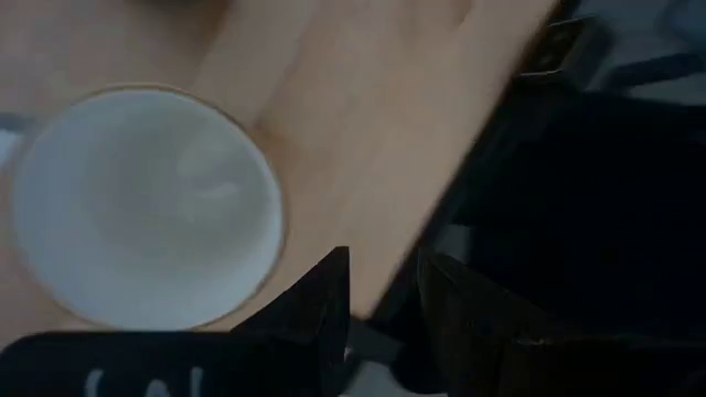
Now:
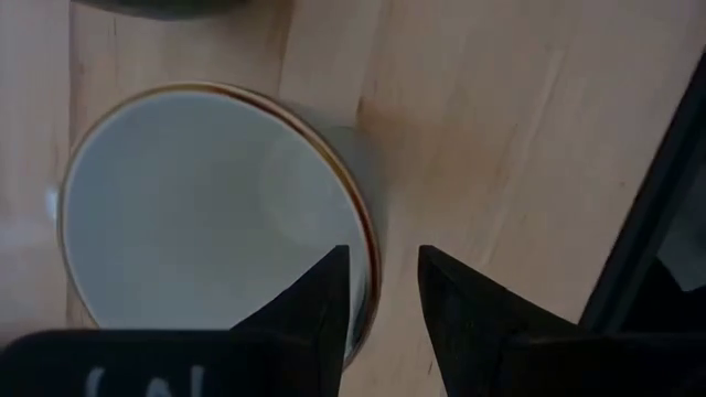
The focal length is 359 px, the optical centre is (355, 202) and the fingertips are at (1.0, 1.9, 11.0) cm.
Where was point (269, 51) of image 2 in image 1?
[197, 47]
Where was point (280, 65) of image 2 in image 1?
[200, 62]
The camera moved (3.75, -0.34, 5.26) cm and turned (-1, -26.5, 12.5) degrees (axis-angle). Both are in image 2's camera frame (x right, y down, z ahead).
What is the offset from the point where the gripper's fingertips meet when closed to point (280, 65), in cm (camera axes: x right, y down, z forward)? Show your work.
In image 1: (200, 62)
Lens distortion: small
With the camera's turn undone = (200, 62) rotated by (1, 26.5, -12.5) degrees = (349, 85)
Shift in x = 349 − 280 = 69 px
Pixels from centre = 349 − 355 = -6 px
Depth = (focal length × move right − pixels from centre × move ahead) ÷ shift = (359 × 3.75 − (-6) × 5.26) ÷ 69 = (1346.25 − (-31.56)) ÷ 69 = 1377.81 ÷ 69 = 20.0 cm
Right of the camera = (x − centre x) × depth ÷ focal length = (280 − 355) × 20.0 ÷ 359 = -4.2 cm
Down from the camera = (y − centre y) × depth ÷ focal length = (65 − 202) × 20.0 ÷ 359 = -7.6 cm
Offset = (right, down, depth) − fingertips = (-4.2, -7.6, 20.0) − (1.0, 1.9, 11.0) = (-5.2, -9.5, 9.0) cm
Between the fingers? no
